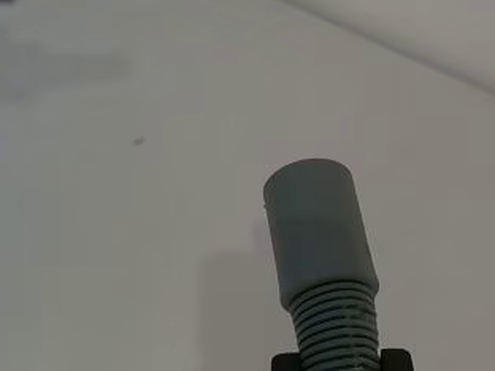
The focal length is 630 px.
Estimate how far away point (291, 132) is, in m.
0.339
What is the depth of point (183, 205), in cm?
30.7
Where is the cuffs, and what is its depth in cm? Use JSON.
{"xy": [314, 218], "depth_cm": 16.7}
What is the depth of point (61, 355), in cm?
26.0
